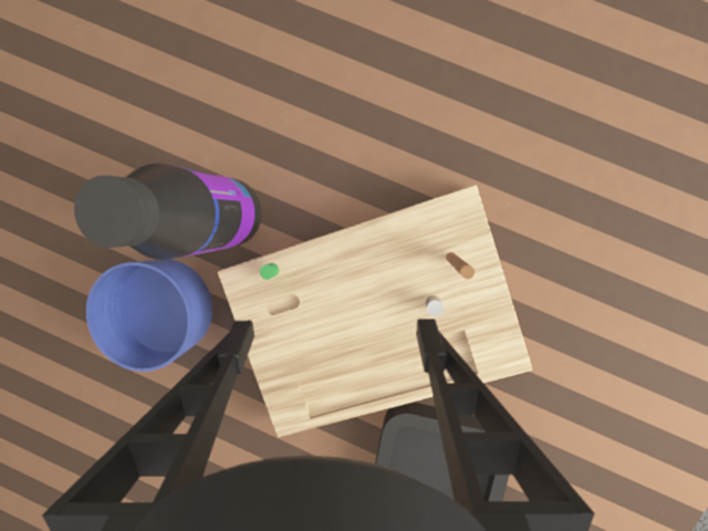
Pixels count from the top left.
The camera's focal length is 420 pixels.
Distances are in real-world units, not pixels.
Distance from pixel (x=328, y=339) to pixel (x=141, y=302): 14.6cm
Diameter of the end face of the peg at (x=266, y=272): 0.9cm
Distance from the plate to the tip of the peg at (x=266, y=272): 1.1cm
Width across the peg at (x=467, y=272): 0.6cm
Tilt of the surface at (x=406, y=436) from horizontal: 0 deg
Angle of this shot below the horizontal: 80 deg
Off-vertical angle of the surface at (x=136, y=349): 3 deg
